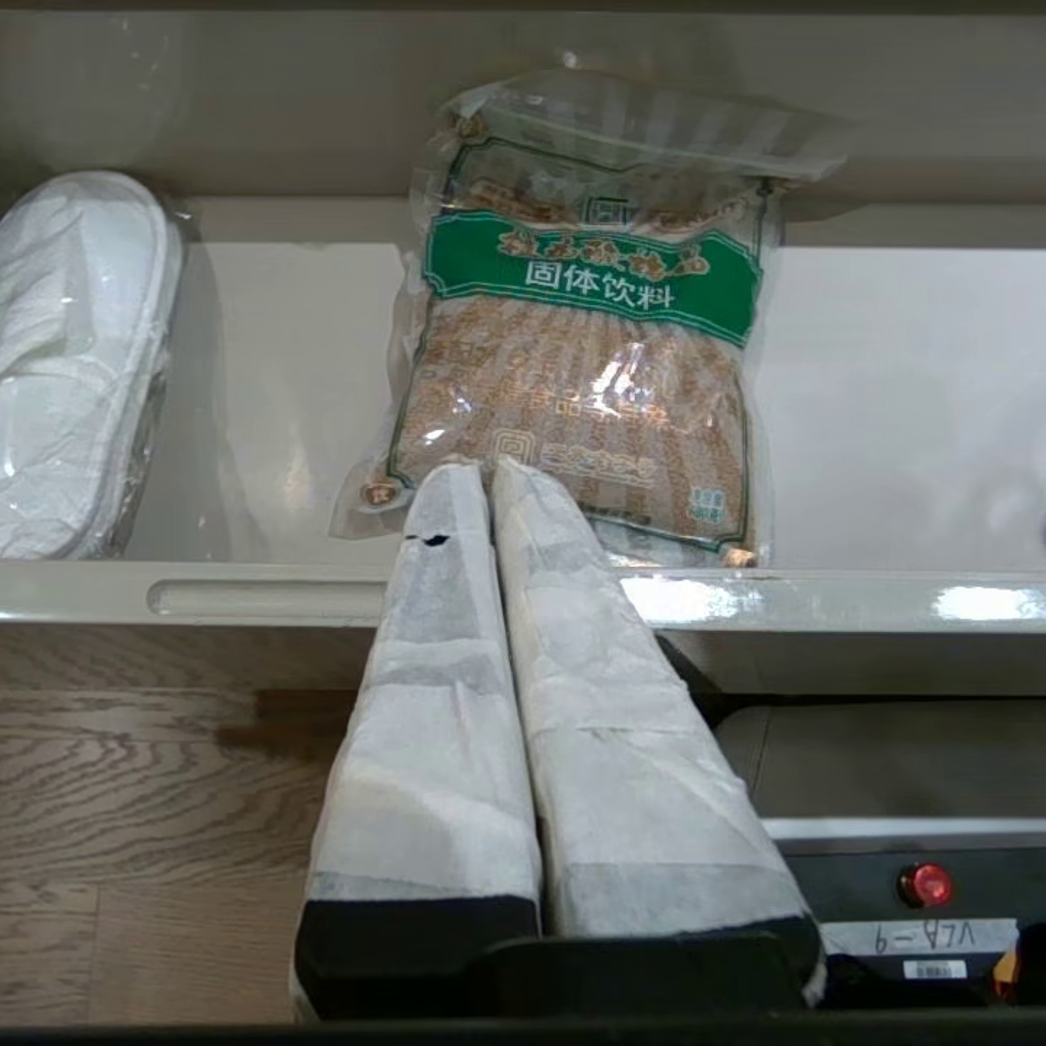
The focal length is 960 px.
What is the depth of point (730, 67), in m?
0.472
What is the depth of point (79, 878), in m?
0.859
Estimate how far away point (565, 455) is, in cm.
50.3
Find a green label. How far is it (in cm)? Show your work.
Pixel: (637, 278)
Edges: (429, 238), (755, 294)
Span in the image = √((755 - 429)² + (294 - 238)²) = 331 px
True span ≈ 18.9 cm
Depth = focal length × true span / span in the image = 960 × 18.9 / 331 = 54.8 cm
